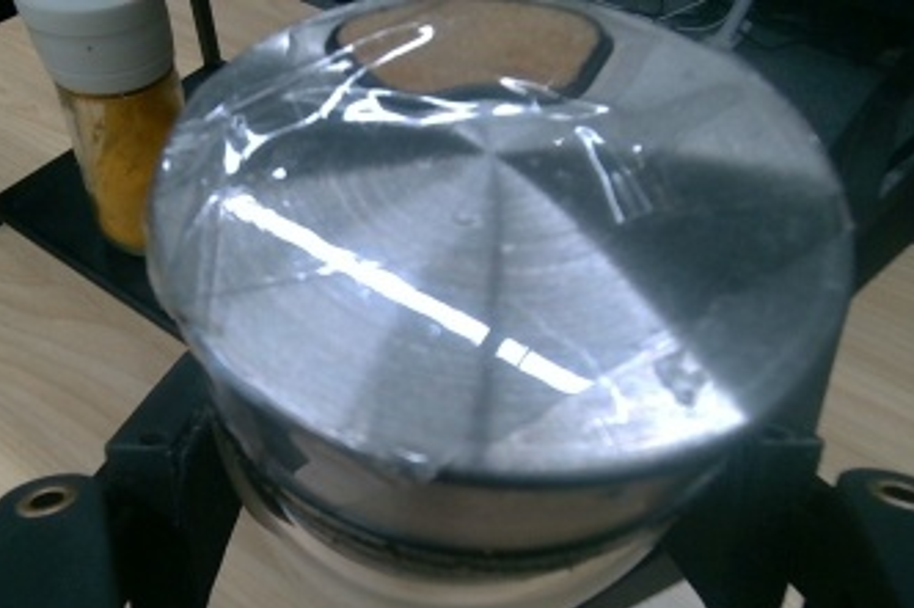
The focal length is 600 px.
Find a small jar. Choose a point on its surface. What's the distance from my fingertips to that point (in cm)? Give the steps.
Where the fingertips would meet: pixel (423, 365), depth ~ 11.2 cm
Small jar: pixel (103, 42), depth ~ 24.1 cm
Forward = object depth - fingertip depth = 24.1 - 11.2 = 12.9 cm
Right of the fingertips ~ -11.9 cm
Down from the fingertips ~ -12.3 cm
Total distance = sqrt(forward**2 + right**2 + down**2) = sqrt(12.9**2 + (-11.9)**2 + (-12.3)**2) = 21.4 cm
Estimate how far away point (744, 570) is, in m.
0.07
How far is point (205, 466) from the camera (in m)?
0.08
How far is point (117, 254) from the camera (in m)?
0.34
